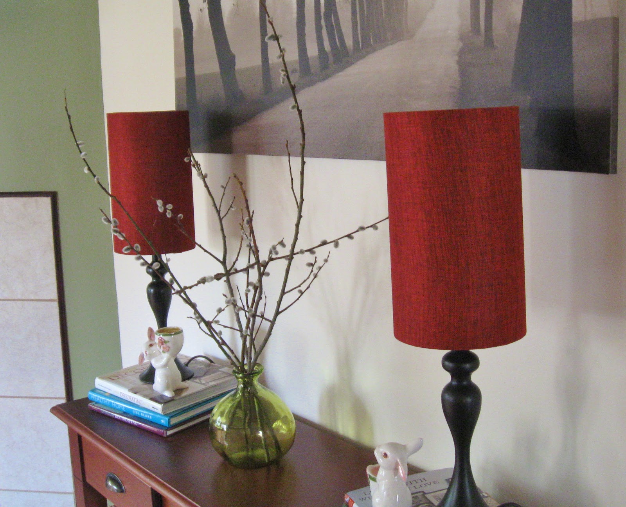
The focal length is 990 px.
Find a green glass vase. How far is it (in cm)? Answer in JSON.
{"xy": [251, 424], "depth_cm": 175.9}
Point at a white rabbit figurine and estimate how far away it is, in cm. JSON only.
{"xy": [164, 358], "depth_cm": 192.4}
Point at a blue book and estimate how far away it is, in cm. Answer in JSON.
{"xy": [151, 414], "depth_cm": 191.2}
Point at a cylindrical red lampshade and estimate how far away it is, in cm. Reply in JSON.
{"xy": [456, 227], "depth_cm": 137.7}
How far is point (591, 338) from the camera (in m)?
1.521
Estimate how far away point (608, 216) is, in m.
1.479
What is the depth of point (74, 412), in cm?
204.2
